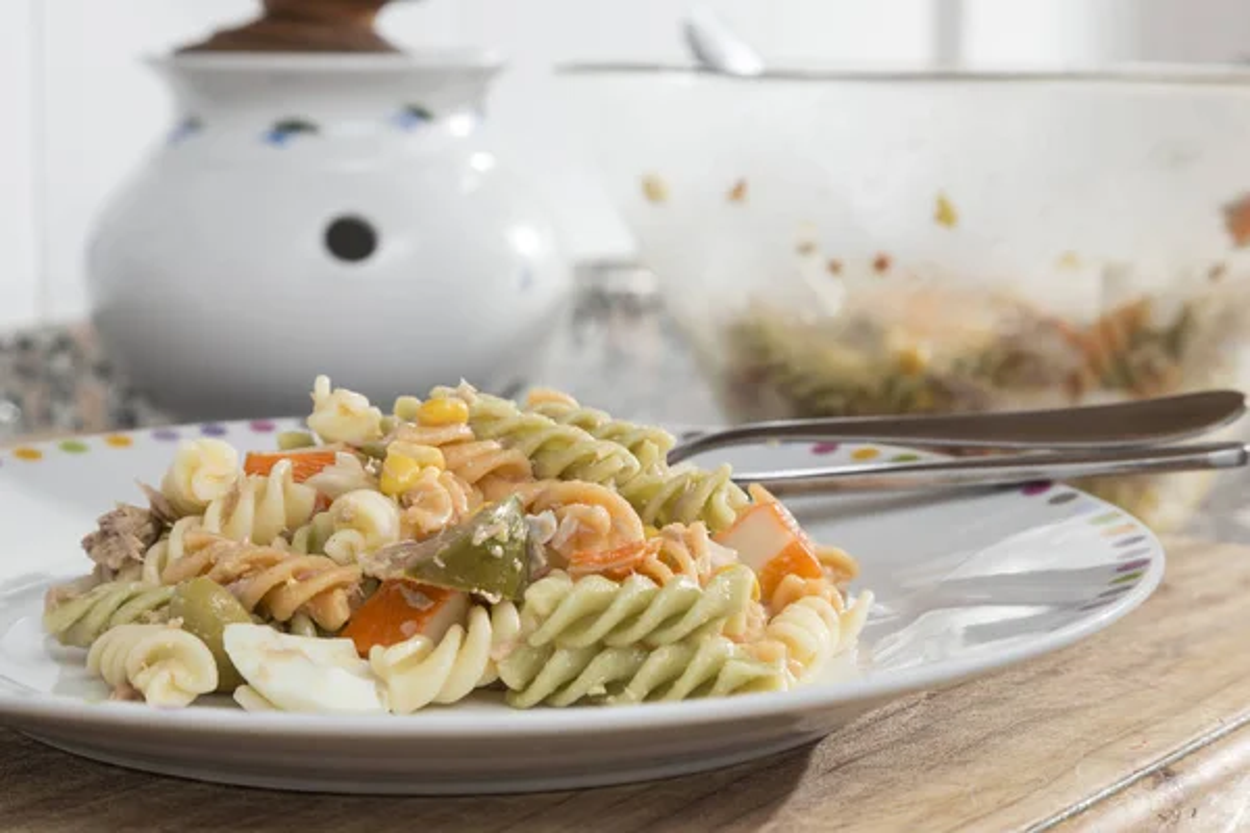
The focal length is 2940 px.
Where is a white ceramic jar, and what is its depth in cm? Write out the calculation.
Location: (321, 236)
Edge pixels: (88, 261), (546, 215)
Span in pixels = sqrt((546 - 88)^2 + (261 - 215)^2) = 460 px
Physical span: about 14.0 cm
Distance from the camera = focal length * physical span / span in pixels = 2940 * 14.0 / 460 = 89.5 cm
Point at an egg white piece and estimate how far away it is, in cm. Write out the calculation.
Location: (303, 671)
Edge pixels: (223, 640), (384, 704)
Span in pixels = sqrt((384 - 223)^2 + (704 - 640)^2) = 173 px
Physical span: about 3.2 cm
Distance from the camera = focal length * physical span / span in pixels = 2940 * 3.2 / 173 = 54.4 cm
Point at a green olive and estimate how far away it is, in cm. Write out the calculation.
Location: (465, 554)
Edge pixels: (365, 571), (526, 546)
Span in pixels = sqrt((526 - 365)^2 + (571 - 546)^2) = 163 px
Physical span: about 3.1 cm
Distance from the camera = focal length * physical span / span in pixels = 2940 * 3.1 / 163 = 55.9 cm
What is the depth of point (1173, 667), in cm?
65.0
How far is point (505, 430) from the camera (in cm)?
63.7
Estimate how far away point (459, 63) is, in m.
0.91
